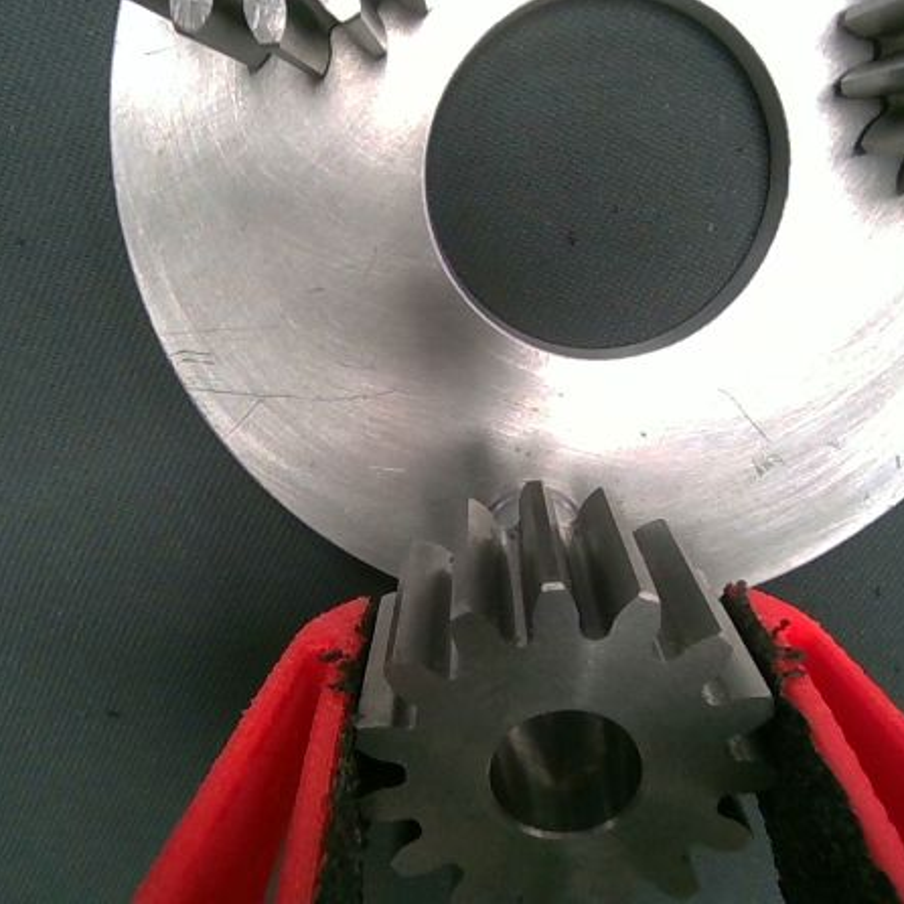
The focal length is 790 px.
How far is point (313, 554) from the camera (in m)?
0.131
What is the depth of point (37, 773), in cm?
14.7
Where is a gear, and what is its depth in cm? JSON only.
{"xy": [566, 700], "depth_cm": 7.3}
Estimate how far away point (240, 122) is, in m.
0.107
